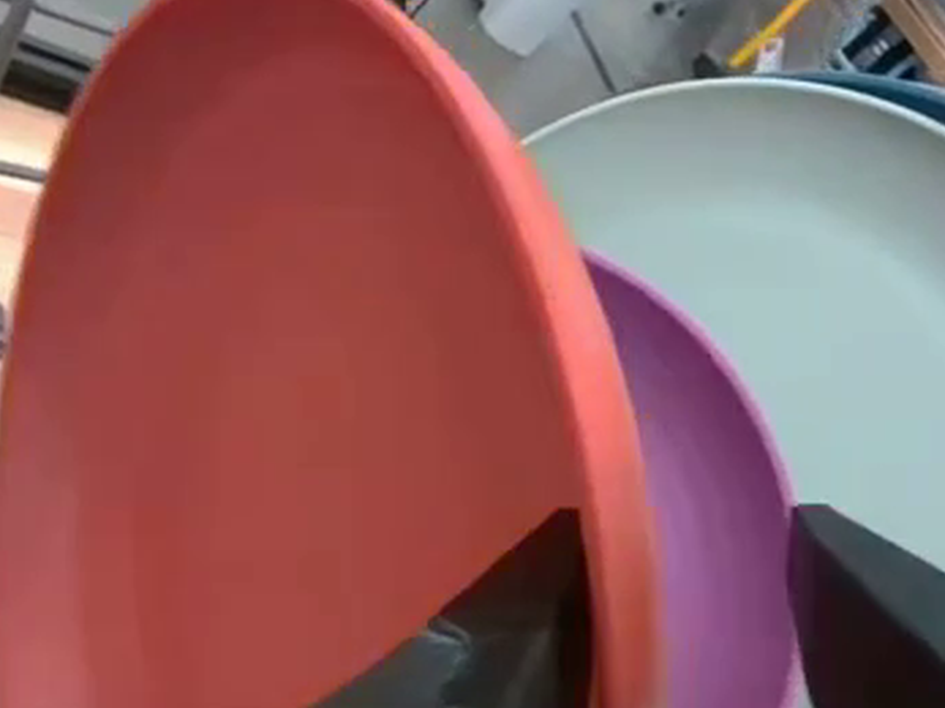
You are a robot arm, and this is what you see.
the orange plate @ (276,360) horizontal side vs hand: Left
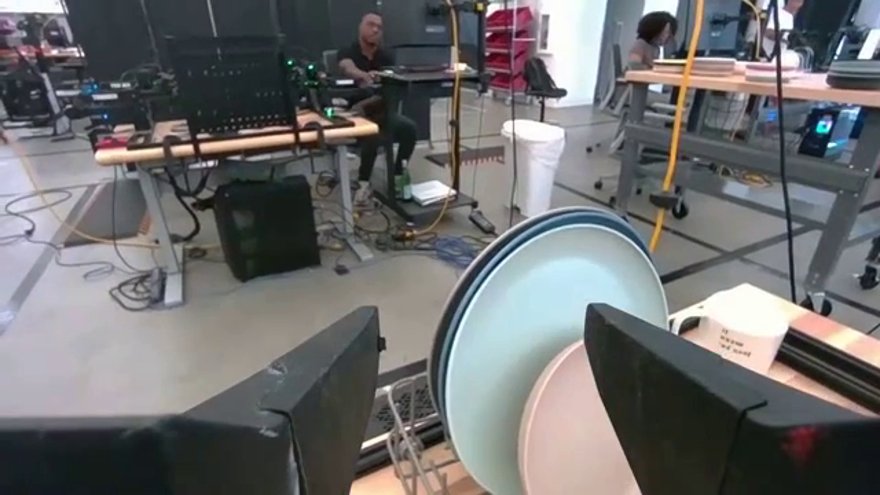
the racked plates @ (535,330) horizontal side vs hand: Right
